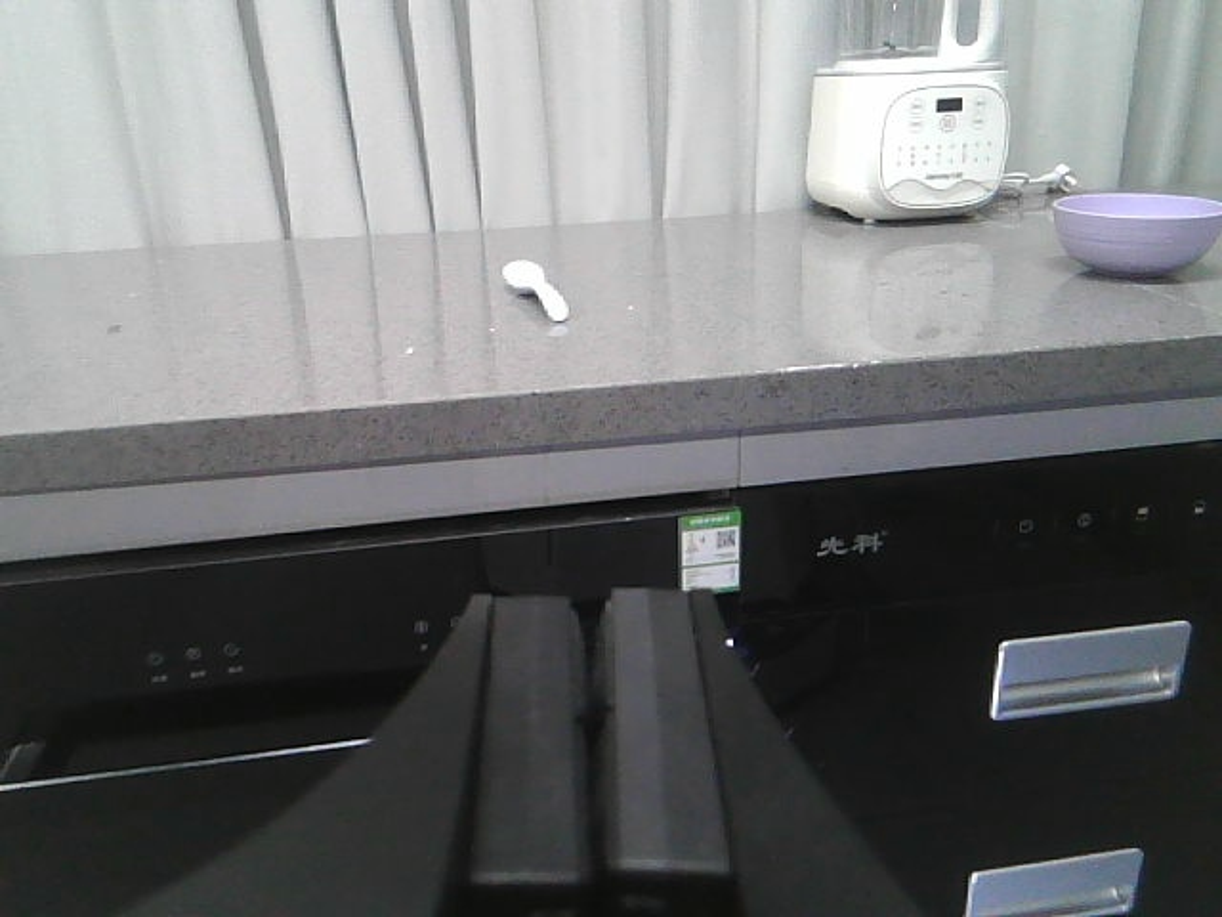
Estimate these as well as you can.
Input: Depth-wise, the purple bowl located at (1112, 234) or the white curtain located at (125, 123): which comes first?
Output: The purple bowl.
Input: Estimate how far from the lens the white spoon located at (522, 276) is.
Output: 0.871 m.
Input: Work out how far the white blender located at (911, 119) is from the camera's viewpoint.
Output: 1.041 m.
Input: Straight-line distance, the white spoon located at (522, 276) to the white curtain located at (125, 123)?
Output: 0.604 m.
